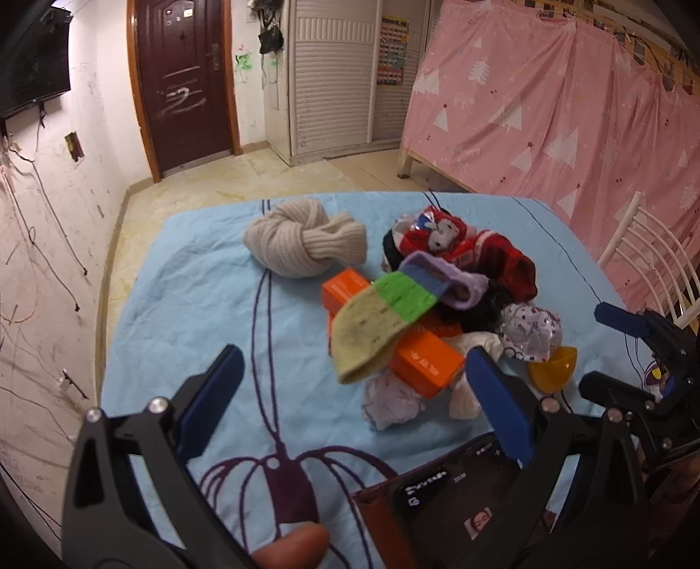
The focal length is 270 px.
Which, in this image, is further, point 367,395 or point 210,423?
point 367,395

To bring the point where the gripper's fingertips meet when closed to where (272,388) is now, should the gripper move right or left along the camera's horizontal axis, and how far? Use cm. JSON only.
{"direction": "left", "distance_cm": 5.2}

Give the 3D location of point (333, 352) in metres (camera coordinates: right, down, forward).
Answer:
(-0.010, 0.038, 0.133)

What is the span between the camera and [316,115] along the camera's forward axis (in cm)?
181.0

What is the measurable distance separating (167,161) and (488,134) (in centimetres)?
254.3

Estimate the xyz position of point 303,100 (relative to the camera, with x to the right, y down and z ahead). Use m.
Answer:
(-0.374, -1.298, 1.669)

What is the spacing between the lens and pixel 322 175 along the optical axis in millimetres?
1922

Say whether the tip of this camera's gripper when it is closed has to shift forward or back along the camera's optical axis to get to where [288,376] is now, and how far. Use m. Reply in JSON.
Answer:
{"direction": "forward", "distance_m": 0.032}

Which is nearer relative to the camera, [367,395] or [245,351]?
[367,395]

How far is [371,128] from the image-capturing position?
2132mm

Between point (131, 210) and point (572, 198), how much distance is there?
2.939 m

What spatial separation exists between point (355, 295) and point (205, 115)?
8.330 ft

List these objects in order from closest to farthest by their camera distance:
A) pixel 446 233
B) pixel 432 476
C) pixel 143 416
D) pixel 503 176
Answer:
pixel 143 416 → pixel 432 476 → pixel 446 233 → pixel 503 176

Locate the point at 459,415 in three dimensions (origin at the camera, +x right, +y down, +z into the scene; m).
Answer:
(0.064, 0.084, 0.139)

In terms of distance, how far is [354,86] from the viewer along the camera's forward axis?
5.816 feet

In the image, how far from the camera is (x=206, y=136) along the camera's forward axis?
193.4cm

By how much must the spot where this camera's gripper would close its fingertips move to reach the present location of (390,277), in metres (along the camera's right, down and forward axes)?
(0.022, -0.034, 0.027)

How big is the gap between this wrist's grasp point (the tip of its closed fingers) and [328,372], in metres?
0.049

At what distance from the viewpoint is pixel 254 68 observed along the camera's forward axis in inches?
66.64

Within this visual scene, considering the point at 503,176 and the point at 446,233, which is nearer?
the point at 446,233

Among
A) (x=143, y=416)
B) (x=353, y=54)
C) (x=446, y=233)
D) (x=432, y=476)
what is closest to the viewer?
(x=143, y=416)

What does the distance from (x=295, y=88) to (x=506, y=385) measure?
6.844 feet

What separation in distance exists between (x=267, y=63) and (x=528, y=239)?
7.456ft

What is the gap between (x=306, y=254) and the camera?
0.644 ft

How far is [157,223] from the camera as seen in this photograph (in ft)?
4.799

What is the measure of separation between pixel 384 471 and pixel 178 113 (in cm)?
262.1

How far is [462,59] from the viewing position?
1135 mm
